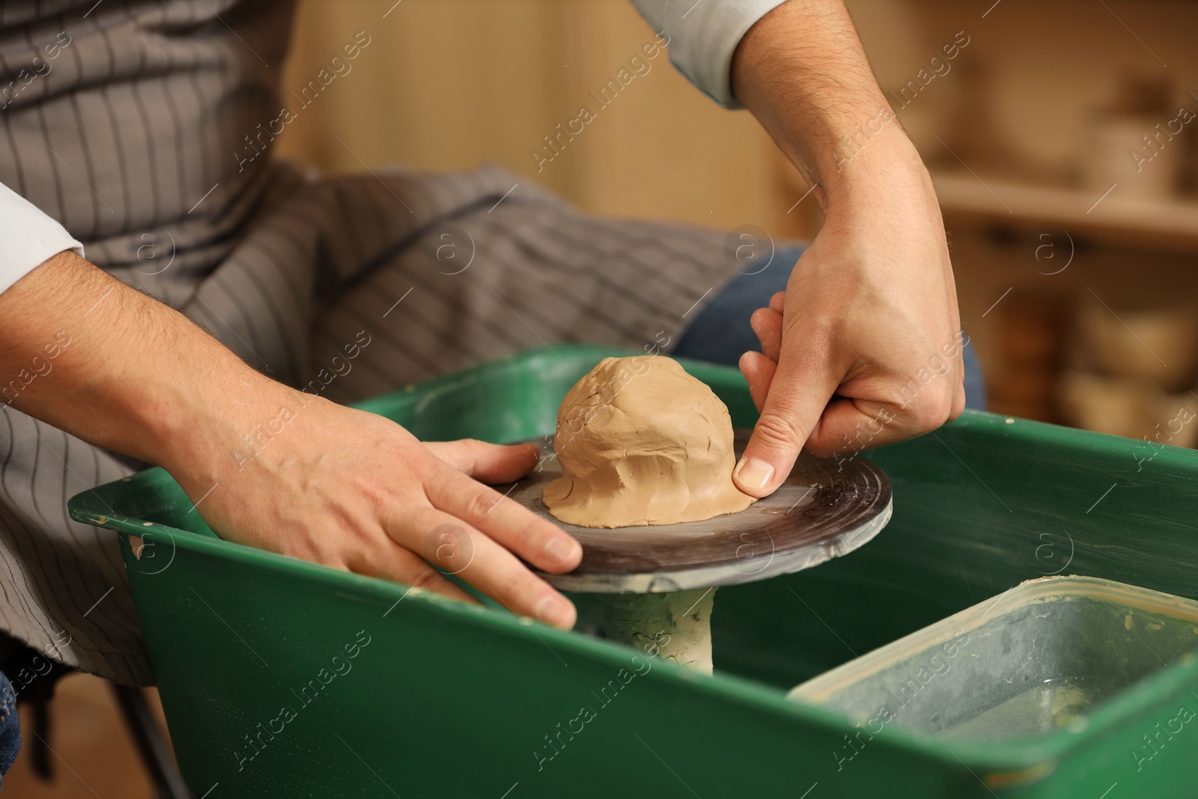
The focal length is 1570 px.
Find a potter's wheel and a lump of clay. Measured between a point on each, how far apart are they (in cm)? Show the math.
Potter's wheel: at (731, 538), depth: about 92.3 cm
Lump of clay: at (644, 449), depth: about 96.6 cm
Difference in the image plane: about 7.1 cm
Depth difference = 96.6 - 92.3 = 4.3 cm
Distance = sqrt(difference in the image plane^2 + depth difference^2) = sqrt(7.1^2 + 4.3^2) = 8.3 cm
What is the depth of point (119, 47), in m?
1.213
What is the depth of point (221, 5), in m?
1.298
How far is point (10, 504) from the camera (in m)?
1.029
